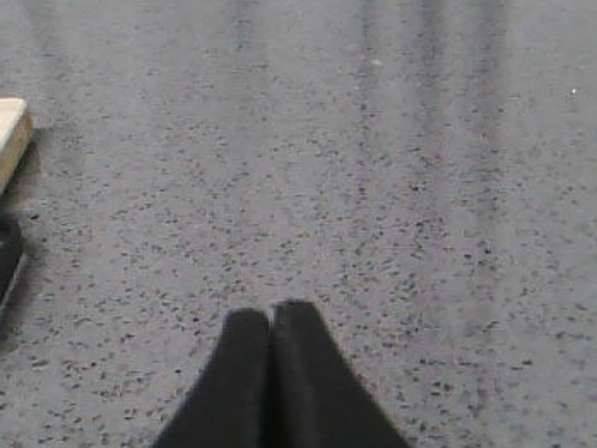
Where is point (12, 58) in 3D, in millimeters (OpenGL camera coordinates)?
(-170, 98, -488)

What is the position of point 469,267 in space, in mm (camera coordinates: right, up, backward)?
(56, -14, -279)

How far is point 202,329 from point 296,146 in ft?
0.423

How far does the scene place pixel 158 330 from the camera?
10.20 inches

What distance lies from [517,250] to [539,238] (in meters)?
0.011

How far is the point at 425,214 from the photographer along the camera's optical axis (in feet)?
1.016

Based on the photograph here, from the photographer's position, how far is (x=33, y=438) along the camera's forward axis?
222 millimetres

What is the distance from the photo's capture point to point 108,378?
0.790ft

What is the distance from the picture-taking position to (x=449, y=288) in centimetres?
27.0

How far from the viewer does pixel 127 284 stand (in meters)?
0.281

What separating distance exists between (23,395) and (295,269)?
9.4cm

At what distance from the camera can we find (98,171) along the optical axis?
354 millimetres

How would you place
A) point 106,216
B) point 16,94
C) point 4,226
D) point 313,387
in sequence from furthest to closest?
point 16,94 → point 106,216 → point 4,226 → point 313,387

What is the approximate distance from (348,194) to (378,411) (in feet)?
0.780

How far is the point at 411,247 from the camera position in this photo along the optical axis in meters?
0.291

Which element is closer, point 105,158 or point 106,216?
point 106,216

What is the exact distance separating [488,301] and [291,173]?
11.0 cm

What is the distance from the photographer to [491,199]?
317 millimetres

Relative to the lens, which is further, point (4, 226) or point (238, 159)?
point (238, 159)

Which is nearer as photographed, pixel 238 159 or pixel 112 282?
pixel 112 282

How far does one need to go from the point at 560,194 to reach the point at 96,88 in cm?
24.6

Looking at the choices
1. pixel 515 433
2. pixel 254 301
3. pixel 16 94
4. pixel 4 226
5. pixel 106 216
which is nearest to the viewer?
pixel 515 433

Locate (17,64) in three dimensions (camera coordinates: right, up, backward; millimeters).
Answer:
(-164, 93, -481)
